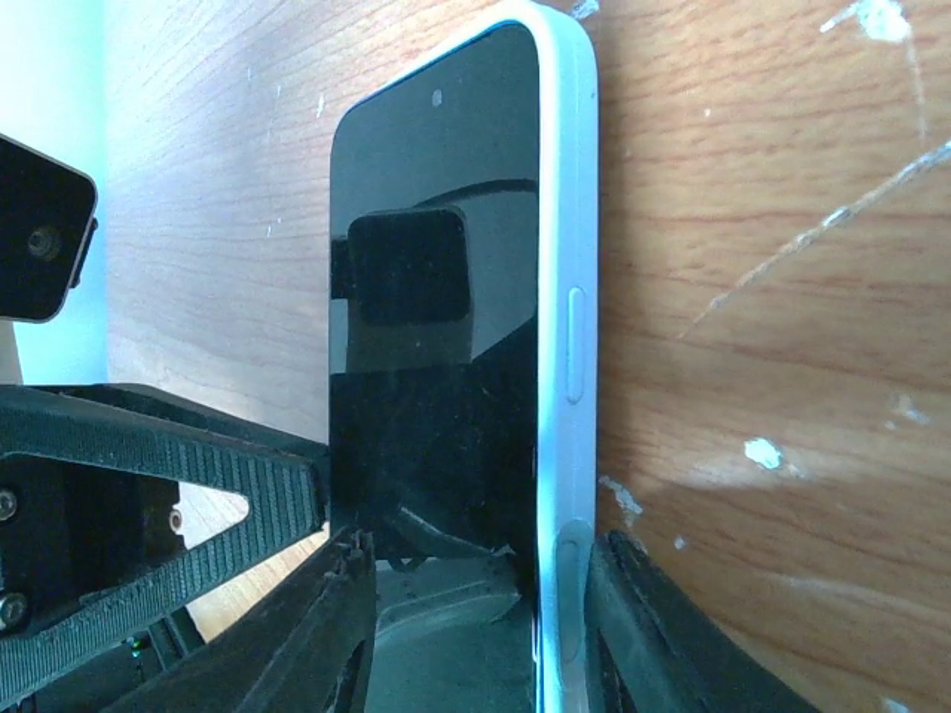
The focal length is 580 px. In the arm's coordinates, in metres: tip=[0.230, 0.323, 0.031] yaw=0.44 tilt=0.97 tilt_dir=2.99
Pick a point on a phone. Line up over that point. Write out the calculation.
Phone: at (464, 167)
Where the gripper would land: (500, 546)
Gap right in the image ≈ -0.009 m
Gap up in the image ≈ 0.066 m
Image right, in the arm's axes = (cos(yaw), sin(yaw)) = (cos(0.44), sin(0.44)) = (0.905, 0.426)
Image up, in the arm's axes = (-sin(yaw), cos(yaw)) = (-0.426, 0.905)
Move = gap right × image right + gap up × image up = -0.009 × (0.905, 0.426) + 0.066 × (-0.426, 0.905) = (-0.036, 0.056) m
Goal = tip + move = (0.230, 0.323) + (-0.036, 0.056) = (0.194, 0.379) m
Distance to move = √((-0.036)² + 0.056²) = 0.067 m
Lined up before the move (within 0.02 m)? 0.067 ≥ 0.02, so no
